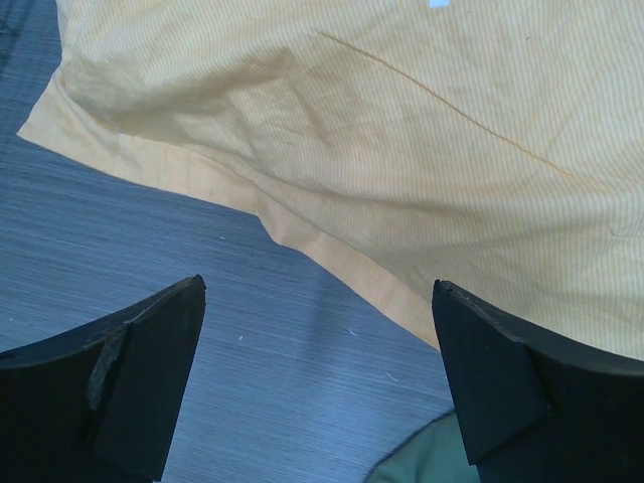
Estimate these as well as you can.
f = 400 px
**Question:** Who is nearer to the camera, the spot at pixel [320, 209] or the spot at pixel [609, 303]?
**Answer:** The spot at pixel [609, 303] is in front.

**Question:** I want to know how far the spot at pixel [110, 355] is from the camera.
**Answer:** About 8.4 cm from the camera.

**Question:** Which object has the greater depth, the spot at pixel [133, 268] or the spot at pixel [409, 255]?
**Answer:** I'd go with the spot at pixel [133, 268].

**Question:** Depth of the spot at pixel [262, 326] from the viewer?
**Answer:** It's about 33.9 cm away.

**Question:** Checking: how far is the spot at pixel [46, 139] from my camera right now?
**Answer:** Approximately 39.6 cm.

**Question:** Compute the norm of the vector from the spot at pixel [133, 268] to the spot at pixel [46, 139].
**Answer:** approx 17.0 cm

